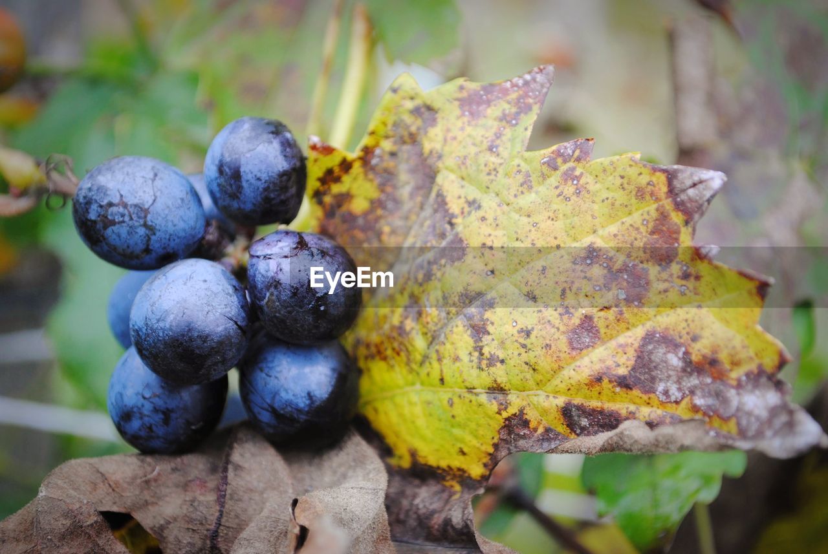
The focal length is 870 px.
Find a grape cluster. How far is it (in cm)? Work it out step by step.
Position in the image: (219, 296)
Opposite edges: (177, 169), (272, 440)
Span in pixels = √((272 − 177)² + (440 − 169)²) = 287 px
Real span ≈ 3.4 cm
Distance from the camera = focal length × real span / span in pixels = 870 × 3.4 / 287 = 10.3 cm
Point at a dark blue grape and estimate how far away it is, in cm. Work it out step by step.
Position in the image: (138, 213)
Opposite edges: (76, 196), (203, 229)
Span in pixels = √((203 − 76)² + (229 − 196)²) = 131 px
Real span ≈ 1.6 cm
Distance from the camera = focal length × real span / span in pixels = 870 × 1.6 / 131 = 10.6 cm
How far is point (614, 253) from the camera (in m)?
0.098
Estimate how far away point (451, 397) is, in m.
0.106
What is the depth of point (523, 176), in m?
0.104
